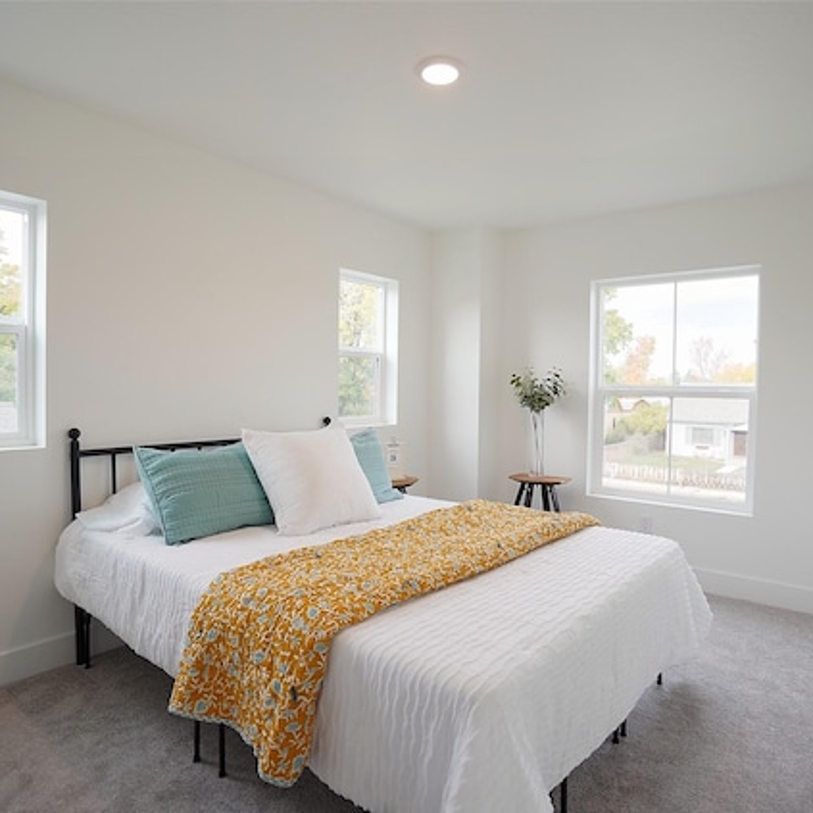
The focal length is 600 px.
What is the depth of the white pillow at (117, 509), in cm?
266.0
